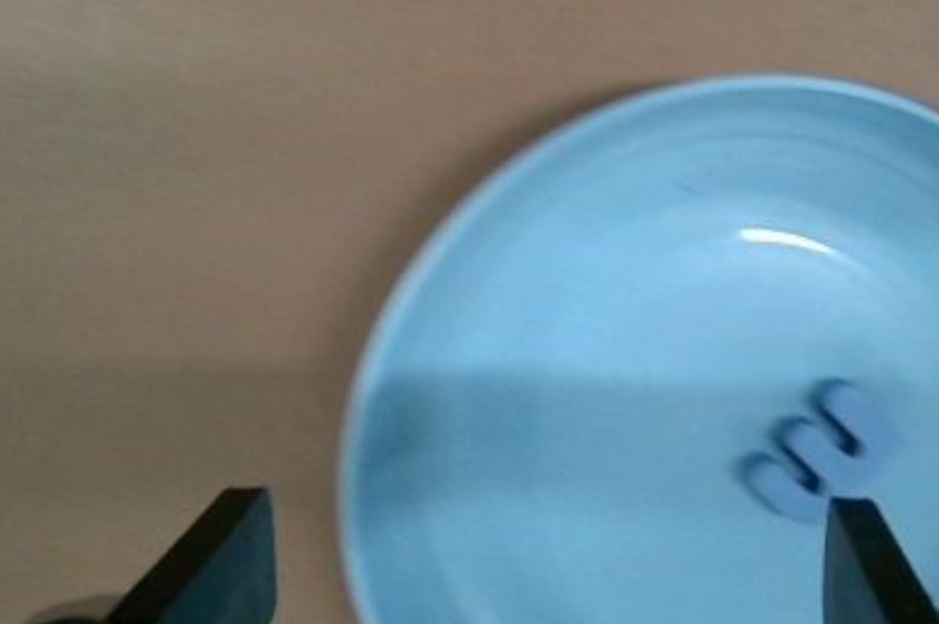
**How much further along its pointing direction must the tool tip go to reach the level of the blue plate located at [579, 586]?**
Something like 75mm.

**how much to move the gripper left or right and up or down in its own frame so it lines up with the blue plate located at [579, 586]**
It's 2mm right and 49mm down in the gripper's frame.

